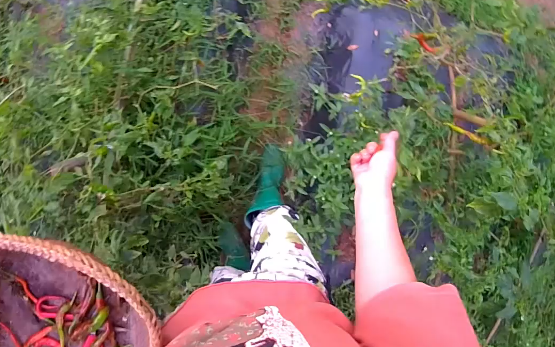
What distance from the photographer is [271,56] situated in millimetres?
1123

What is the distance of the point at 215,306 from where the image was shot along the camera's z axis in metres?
0.432

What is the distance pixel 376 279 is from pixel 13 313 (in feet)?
1.968

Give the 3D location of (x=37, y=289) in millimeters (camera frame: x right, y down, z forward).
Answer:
(-388, 188, 407)

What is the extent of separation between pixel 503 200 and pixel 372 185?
207mm

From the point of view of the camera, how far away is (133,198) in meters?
0.606

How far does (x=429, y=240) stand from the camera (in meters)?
1.071

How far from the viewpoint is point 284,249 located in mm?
689

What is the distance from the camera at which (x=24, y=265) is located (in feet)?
1.318

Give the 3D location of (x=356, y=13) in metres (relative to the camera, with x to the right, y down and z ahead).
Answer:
(0.287, -0.555, 1.026)

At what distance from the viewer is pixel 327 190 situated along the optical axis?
0.824m

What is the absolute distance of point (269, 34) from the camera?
3.680ft

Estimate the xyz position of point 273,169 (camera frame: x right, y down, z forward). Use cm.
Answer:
(-1.5, -1.4, 117.2)

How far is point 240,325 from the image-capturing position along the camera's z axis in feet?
1.003
